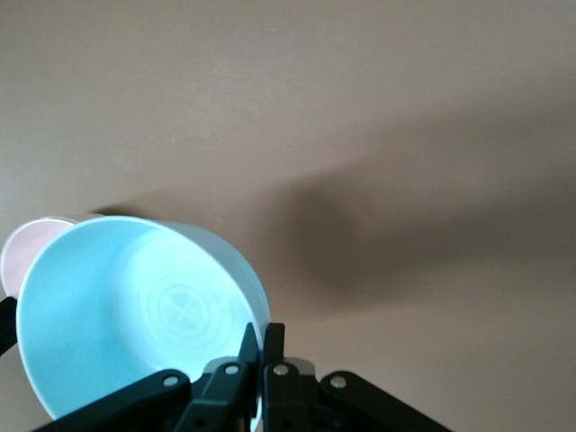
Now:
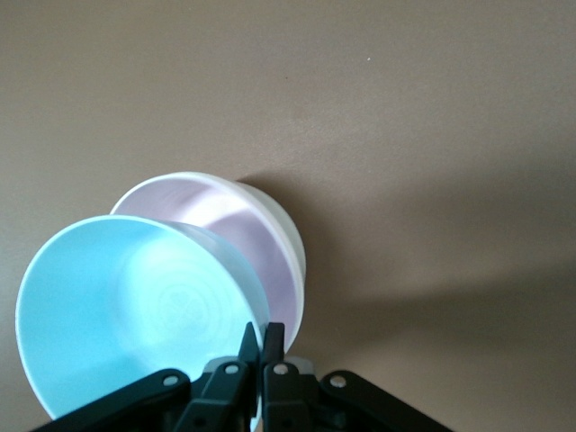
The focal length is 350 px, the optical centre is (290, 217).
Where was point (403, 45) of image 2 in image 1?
[191, 133]
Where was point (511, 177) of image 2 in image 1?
[255, 220]
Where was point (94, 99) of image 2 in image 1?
out of view
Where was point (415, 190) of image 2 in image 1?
[206, 223]
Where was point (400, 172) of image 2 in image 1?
[197, 211]
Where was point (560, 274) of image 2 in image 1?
[282, 275]
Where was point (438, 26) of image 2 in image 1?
[210, 124]
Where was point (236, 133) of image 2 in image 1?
[96, 176]
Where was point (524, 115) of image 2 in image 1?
[259, 185]
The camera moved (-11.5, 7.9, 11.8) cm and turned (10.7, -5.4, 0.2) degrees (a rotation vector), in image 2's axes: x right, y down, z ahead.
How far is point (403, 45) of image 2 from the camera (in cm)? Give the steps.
In image 1: (191, 133)
Lens distortion: small
With the camera's turn undone = (191, 133) rotated by (-10.7, 5.4, -0.2) degrees = (228, 201)
Disparity in x = 228 − 403 = -175 px
Pixels from centre = 228 − 290 = -62 px
Depth = (focal length × move right − pixels from centre × move ahead) / disparity = (350 × (-11.5) − (-62) × 11.8) / (-175) = (-4025 − (-731.6)) / (-175) = -3293.4 / (-175) = 18.8 cm
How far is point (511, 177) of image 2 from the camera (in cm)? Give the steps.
In image 1: (255, 220)
Lens distortion: small
With the camera's turn undone = (255, 220) rotated by (-10.7, 5.4, -0.2) degrees = (288, 286)
Disparity in x = 288 − 511 = -223 px
Pixels from centre = 288 − 290 = -2 px
Depth = (focal length × move right − pixels from centre × move ahead) / disparity = (350 × (-11.5) − (-2) × 11.8) / (-223) = (-4025 − (-23.6)) / (-223) = -4001.4 / (-223) = 17.9 cm
